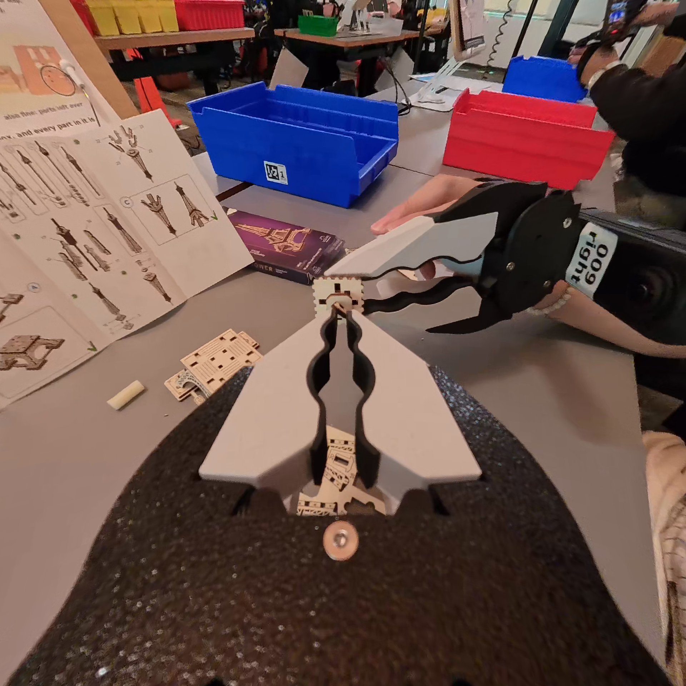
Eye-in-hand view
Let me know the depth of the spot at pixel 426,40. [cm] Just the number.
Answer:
359.1
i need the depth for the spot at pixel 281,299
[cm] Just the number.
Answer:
32.9
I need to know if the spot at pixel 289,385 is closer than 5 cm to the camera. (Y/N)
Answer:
N.
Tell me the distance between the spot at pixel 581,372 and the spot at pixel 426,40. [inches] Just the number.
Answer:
201.1
